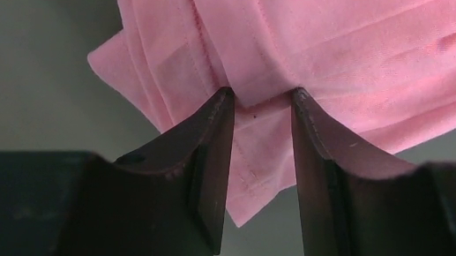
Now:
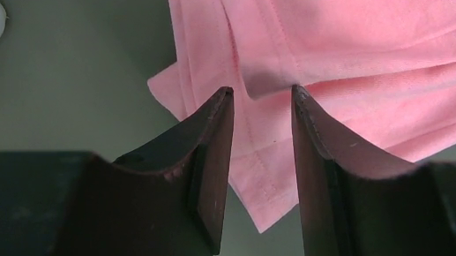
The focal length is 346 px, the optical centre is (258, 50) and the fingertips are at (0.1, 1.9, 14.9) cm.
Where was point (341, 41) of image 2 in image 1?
out of view
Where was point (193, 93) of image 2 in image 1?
[151, 73]
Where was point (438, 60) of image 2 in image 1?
out of view
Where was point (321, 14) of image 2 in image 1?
out of view
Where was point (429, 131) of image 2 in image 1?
[440, 105]
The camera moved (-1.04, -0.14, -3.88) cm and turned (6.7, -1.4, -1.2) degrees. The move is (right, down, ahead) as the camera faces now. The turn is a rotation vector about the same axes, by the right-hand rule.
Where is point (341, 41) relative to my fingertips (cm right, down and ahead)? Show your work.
Match in image 1: out of view, so can't triangulate
Depth by eye: about 16.4 cm
Right of the camera = (x - centre x) * depth / focal length = (341 - 258) * 16.4 / 346 = 3.9 cm
Down from the camera = (y - centre y) * depth / focal length = (41 - 50) * 16.4 / 346 = -0.4 cm
From the fingertips = (right, down, depth) - fingertips = (3.9, -0.4, 16.4) - (0.1, 1.9, 14.9) = (3.8, -2.3, 1.5) cm
Between the fingers? no
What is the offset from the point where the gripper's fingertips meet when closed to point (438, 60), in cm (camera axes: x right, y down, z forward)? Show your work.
Match in image 1: out of view, so can't triangulate
Depth by eye: about 15.6 cm
Right of the camera = (x - centre x) * depth / focal length = (438 - 258) * 15.6 / 346 = 8.1 cm
Down from the camera = (y - centre y) * depth / focal length = (60 - 50) * 15.6 / 346 = 0.5 cm
From the fingertips = (right, down, depth) - fingertips = (8.1, 0.5, 15.6) - (0.1, 1.9, 14.9) = (8.0, -1.4, 0.7) cm
Between the fingers? no
